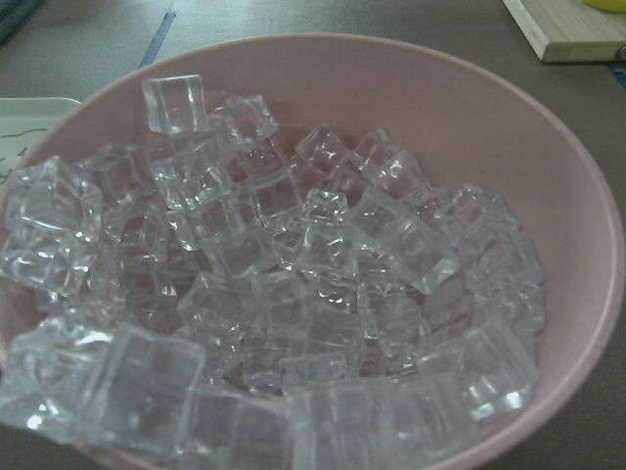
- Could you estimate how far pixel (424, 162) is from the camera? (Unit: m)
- approximately 0.226 m
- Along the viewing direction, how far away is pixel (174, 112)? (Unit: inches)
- approximately 8.2 in
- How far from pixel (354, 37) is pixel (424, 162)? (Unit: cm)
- approximately 6.8 cm
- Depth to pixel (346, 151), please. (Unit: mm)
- approximately 235 mm
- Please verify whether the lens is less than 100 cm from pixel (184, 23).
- yep
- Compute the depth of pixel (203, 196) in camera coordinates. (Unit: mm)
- approximately 206 mm
